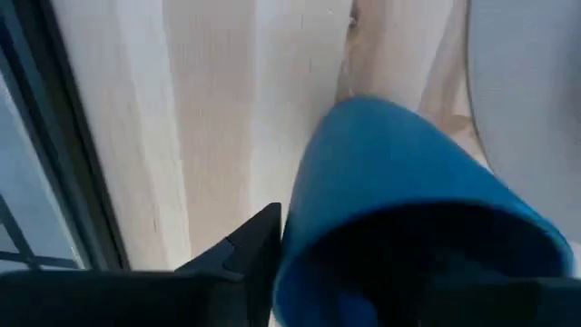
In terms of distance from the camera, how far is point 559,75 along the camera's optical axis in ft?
0.485

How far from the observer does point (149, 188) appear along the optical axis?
20.2 cm

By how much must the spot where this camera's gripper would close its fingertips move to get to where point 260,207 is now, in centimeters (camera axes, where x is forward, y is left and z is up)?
(9.6, 3.3, -0.8)

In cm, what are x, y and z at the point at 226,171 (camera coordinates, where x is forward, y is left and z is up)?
(19.1, 4.3, -0.2)

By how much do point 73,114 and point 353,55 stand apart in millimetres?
161

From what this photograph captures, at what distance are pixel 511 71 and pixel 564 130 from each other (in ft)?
0.168

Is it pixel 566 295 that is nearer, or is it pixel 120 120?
pixel 566 295

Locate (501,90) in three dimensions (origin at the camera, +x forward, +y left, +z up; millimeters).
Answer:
(153, -110, 41)

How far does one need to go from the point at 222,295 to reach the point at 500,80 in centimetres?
17.3

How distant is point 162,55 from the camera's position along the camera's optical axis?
0.503 feet

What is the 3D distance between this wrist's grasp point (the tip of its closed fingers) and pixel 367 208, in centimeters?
4.1

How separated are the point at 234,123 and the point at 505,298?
0.500ft

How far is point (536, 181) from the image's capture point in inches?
7.14

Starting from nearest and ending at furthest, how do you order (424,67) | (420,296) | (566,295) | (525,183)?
(566,295)
(420,296)
(424,67)
(525,183)

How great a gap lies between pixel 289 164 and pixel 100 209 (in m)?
0.139

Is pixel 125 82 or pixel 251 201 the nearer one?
pixel 125 82

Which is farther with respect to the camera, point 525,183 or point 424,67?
point 525,183

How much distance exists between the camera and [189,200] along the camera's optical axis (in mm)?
205

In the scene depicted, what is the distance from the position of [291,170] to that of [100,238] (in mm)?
151

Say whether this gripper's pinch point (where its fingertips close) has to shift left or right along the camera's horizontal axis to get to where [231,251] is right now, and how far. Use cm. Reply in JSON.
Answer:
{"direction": "left", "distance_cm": 2.4}

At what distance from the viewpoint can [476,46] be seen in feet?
0.469

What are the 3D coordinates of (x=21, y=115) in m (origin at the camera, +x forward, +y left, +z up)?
(0.160, 0.150, 0.029)

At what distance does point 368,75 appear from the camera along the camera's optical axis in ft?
0.504

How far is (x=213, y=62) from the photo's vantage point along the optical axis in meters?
0.154

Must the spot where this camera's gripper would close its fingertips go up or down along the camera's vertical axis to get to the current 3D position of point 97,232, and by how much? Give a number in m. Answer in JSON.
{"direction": "down", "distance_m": 0.028}

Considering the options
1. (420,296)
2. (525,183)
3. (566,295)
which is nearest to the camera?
(566,295)

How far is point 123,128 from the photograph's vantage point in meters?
0.178
